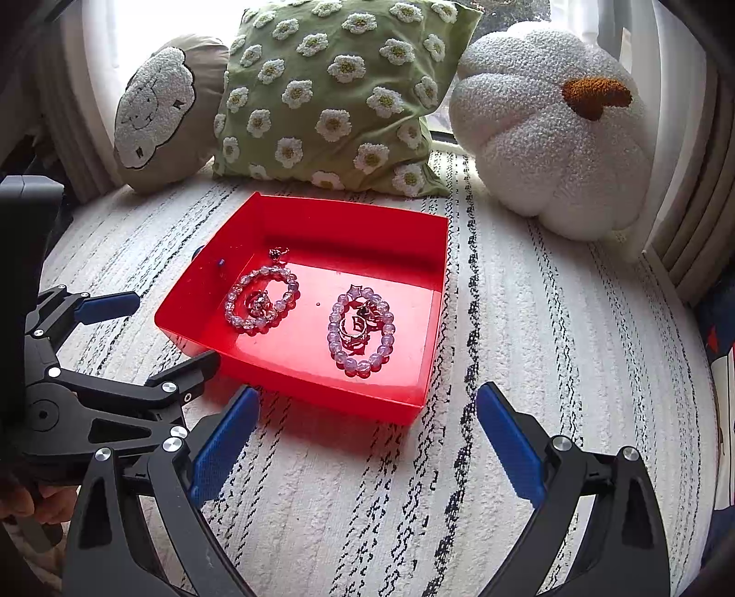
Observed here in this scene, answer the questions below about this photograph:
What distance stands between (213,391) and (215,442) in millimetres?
154

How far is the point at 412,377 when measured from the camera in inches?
8.20

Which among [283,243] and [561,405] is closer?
[561,405]

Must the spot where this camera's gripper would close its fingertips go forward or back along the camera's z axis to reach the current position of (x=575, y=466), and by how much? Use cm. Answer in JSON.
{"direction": "back", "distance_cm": 8.0}

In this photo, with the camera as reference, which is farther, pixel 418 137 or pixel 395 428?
pixel 418 137

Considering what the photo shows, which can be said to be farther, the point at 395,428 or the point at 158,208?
the point at 158,208

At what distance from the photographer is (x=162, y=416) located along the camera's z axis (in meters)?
0.088

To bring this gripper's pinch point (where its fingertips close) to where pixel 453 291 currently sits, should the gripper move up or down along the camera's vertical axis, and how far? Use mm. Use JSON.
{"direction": "up", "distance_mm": 50}

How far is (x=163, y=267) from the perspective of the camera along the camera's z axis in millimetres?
294

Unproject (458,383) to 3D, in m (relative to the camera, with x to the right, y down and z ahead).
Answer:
(0.072, 0.061, 0.207)

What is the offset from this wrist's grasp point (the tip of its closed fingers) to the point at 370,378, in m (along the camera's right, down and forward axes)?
(0.002, 0.018, 0.079)

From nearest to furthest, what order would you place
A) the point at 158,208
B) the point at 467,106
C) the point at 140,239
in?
1. the point at 467,106
2. the point at 140,239
3. the point at 158,208

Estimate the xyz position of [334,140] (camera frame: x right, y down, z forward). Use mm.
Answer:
(-41, -212, 318)

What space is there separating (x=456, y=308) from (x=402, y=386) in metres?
0.093

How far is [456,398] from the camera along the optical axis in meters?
0.199

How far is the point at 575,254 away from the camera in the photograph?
0.993 ft

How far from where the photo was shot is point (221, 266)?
0.802 feet

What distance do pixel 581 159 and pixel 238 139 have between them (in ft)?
1.550

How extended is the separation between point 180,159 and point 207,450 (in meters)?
0.546

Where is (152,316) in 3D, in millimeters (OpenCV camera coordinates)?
(-235, 12, 247)

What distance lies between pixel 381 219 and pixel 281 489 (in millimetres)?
245

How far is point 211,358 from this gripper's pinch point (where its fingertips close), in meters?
0.091

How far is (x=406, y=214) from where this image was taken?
254 mm

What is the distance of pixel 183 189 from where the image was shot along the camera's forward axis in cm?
42.5

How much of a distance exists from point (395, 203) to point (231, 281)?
0.224 metres

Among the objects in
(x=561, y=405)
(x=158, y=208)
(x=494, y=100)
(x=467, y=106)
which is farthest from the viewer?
(x=158, y=208)

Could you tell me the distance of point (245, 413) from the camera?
9.5 centimetres
